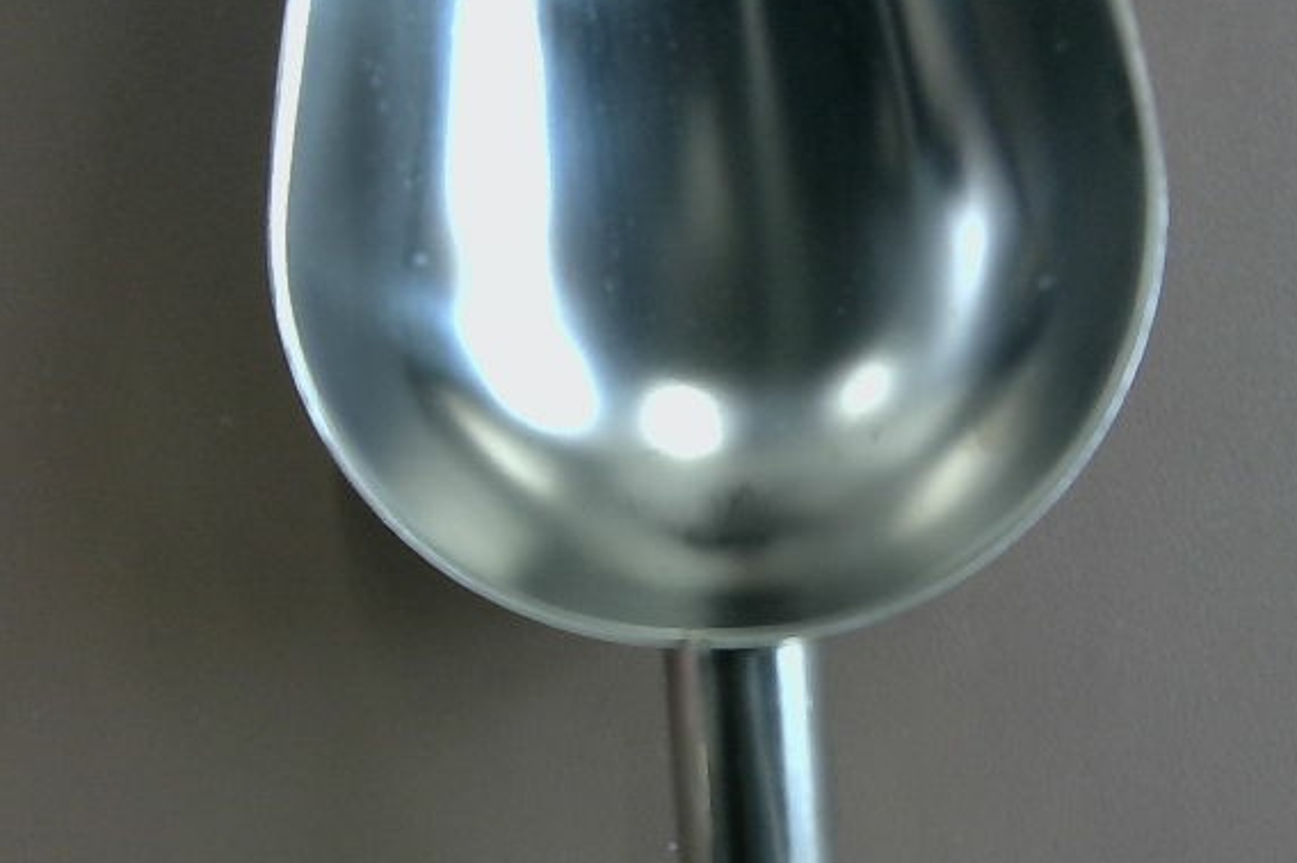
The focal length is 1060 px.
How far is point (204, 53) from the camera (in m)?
0.158
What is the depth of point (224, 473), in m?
0.166
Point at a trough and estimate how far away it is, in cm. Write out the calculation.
Position in the image: (715, 279)
Edge pixels: (352, 481), (1069, 481)
Size in the image = 1069 - 352 = 717 px
Physical size ≈ 8.6 cm
Distance = focal length × physical size / size in the image = 1060 × 8.6 / 717 = 12.7 cm
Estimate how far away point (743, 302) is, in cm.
14.0
